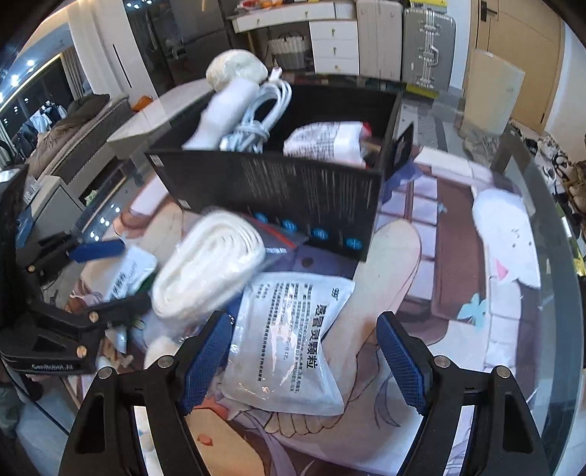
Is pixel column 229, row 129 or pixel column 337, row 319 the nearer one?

pixel column 337, row 319

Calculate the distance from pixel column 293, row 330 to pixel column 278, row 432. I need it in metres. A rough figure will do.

0.06

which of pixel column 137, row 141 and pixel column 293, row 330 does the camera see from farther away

pixel column 137, row 141

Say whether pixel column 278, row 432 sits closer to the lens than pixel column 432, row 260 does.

yes

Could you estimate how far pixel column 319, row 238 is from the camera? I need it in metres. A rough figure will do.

0.15

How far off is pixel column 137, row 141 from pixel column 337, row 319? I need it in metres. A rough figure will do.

1.02

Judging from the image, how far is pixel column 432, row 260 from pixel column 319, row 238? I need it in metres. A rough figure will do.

0.08

